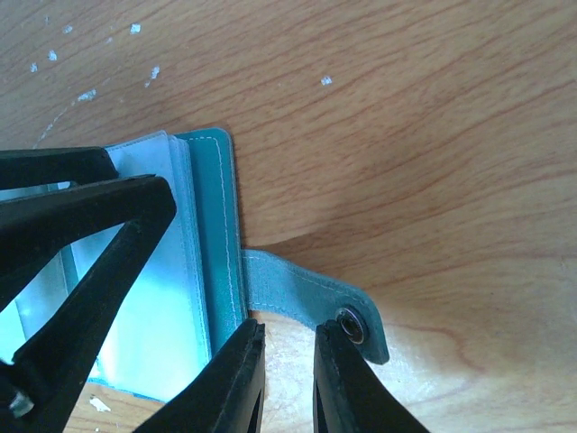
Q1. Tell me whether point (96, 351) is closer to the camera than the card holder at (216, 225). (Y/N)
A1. Y

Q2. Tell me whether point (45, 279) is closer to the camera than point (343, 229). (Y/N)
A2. N

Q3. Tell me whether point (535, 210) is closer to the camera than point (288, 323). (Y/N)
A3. Y

